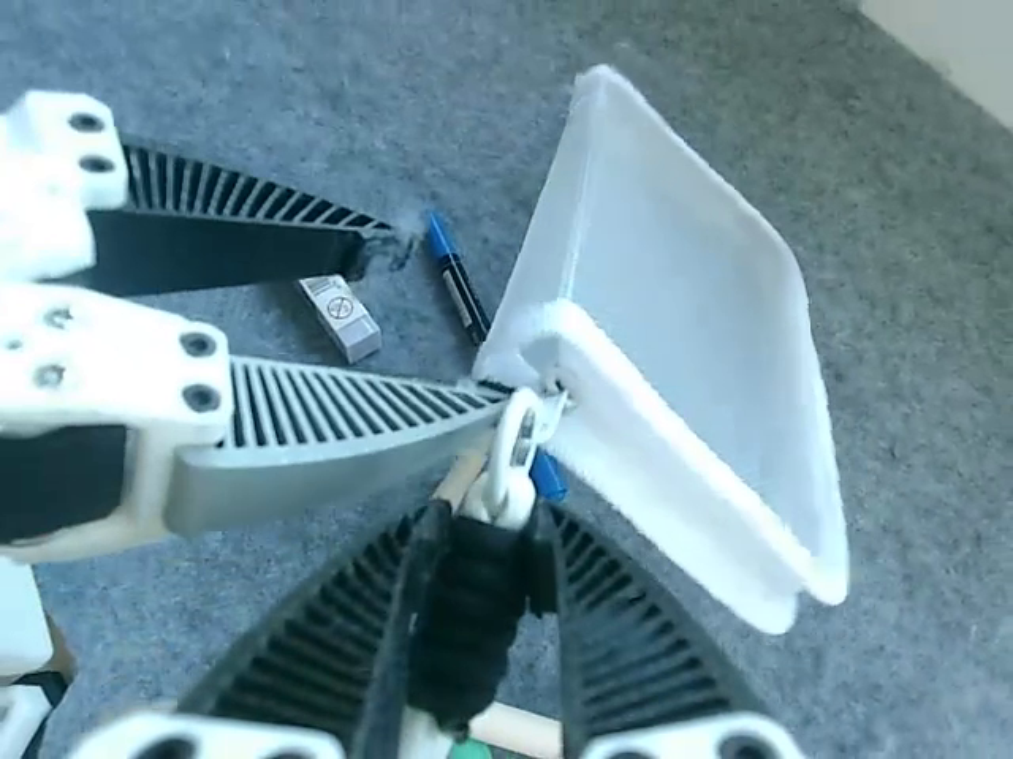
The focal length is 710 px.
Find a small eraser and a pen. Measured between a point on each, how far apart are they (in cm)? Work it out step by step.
Small eraser: pixel (342, 315), depth ~ 29.0 cm
Pen: pixel (546, 475), depth ~ 28.2 cm
Offset across the image ~ 10.5 cm
Depth offset = 29.0 - 28.2 = 0.8 cm
Straight-line distance = sqrt(offset across the image**2 + depth offset**2) = sqrt(10.5**2 + 0.8**2) = 10.5 cm
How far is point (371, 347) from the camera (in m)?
0.295
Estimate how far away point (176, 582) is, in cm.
25.1
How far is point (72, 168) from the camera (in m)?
0.129
